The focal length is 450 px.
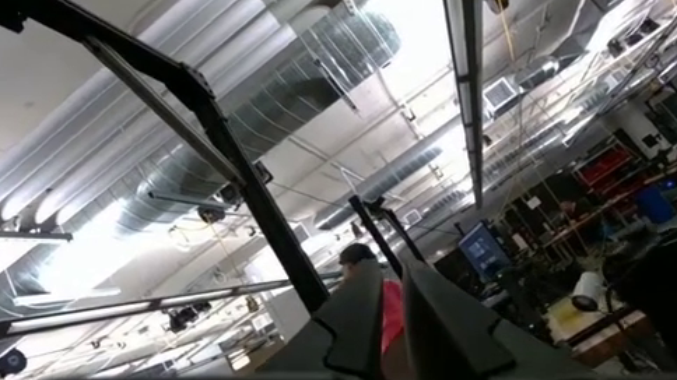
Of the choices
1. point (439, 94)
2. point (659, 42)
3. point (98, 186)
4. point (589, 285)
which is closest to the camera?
point (589, 285)

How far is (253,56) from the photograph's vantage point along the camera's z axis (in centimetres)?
219.2

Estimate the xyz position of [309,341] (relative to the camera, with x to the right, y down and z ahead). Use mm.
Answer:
(-4, 22, 66)

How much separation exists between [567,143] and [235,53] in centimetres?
409.2

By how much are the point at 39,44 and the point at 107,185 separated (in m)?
0.783

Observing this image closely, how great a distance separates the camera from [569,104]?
4856mm

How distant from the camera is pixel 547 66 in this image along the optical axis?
181.62 inches

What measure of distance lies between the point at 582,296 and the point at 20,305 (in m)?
3.338

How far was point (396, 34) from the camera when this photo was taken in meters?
2.728

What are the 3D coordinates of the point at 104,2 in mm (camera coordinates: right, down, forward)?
(-993, -797, 1972)

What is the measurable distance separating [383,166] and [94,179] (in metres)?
3.150

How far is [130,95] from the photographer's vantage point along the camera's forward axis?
1.983m

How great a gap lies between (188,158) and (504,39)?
3008 millimetres

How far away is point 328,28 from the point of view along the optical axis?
2.414m

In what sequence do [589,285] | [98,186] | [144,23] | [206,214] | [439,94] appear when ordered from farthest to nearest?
[439,94], [206,214], [98,186], [144,23], [589,285]

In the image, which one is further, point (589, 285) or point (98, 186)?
point (98, 186)

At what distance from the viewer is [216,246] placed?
4340 millimetres

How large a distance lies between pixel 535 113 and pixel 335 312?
535.0 cm

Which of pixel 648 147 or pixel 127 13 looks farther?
pixel 648 147

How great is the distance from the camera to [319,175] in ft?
15.068

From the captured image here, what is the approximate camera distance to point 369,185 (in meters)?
4.959

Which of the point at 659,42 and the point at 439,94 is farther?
the point at 659,42

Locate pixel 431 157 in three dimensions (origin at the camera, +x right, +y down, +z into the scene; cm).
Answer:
(99.4, -34.7, 482.7)
